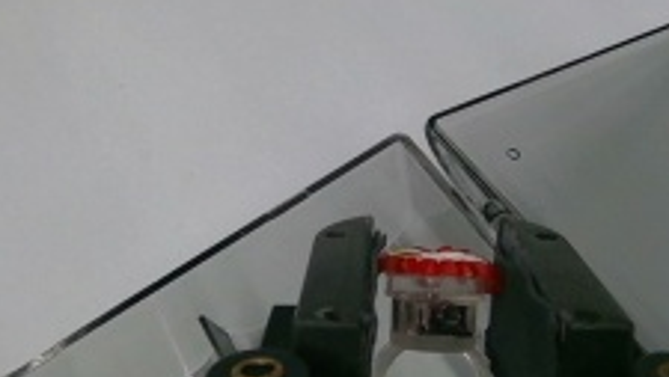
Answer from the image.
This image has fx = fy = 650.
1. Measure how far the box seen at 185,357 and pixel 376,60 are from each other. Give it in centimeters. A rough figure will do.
11 centimeters
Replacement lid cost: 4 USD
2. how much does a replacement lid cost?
A replacement lid costs 4 USD.
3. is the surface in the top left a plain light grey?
Yes, it's a plain light grey surface.
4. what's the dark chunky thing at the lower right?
A gripper finger
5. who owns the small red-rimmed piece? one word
Unknown
